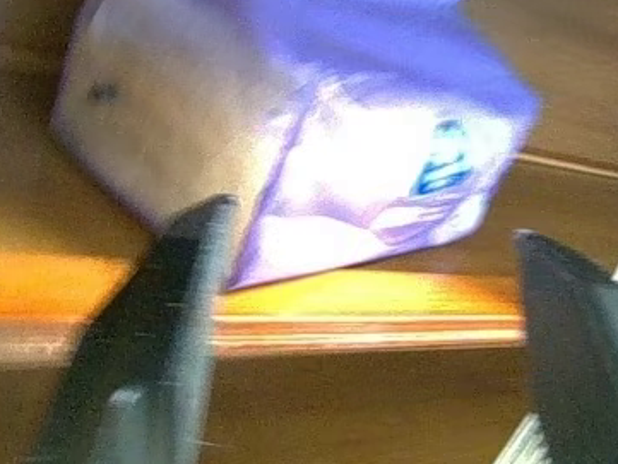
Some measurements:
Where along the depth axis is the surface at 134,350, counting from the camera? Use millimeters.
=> approximately 80 millimeters
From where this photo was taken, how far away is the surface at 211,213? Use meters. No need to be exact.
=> approximately 0.11 meters
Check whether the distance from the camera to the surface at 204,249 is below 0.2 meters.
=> yes
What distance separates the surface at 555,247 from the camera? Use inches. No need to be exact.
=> approximately 4 inches
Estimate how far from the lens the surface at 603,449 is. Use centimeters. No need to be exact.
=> approximately 8 centimeters
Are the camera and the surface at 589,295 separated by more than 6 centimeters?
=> yes
